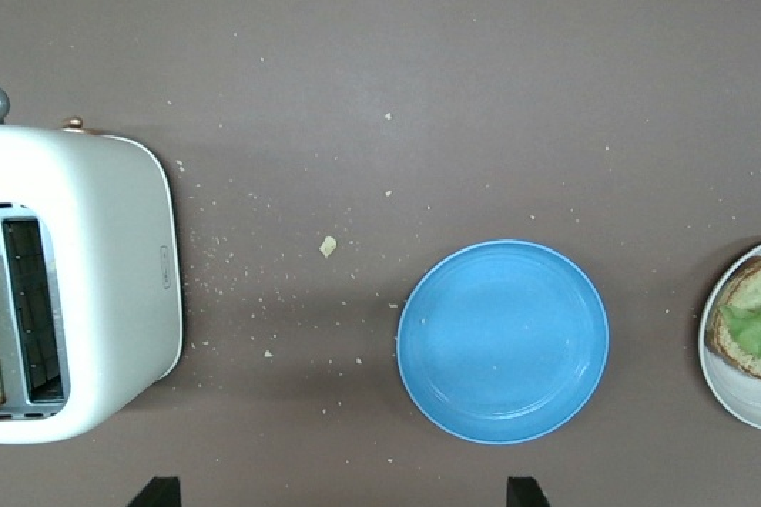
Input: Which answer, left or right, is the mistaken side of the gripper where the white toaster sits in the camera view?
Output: Right.
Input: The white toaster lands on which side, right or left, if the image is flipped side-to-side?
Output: Right.
